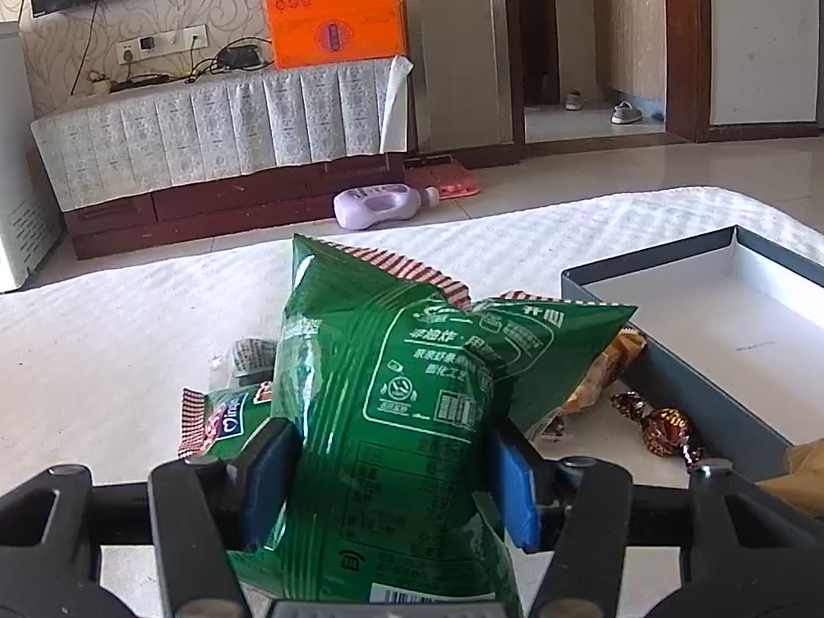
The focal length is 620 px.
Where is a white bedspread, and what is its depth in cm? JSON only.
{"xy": [75, 371], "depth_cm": 41.6}
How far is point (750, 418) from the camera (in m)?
0.244
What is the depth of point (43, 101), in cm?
204.0
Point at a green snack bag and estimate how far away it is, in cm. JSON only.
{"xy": [390, 380], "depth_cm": 14.2}
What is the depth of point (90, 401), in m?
0.381
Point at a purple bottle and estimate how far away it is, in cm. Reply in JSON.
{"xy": [358, 209], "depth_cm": 188.7}
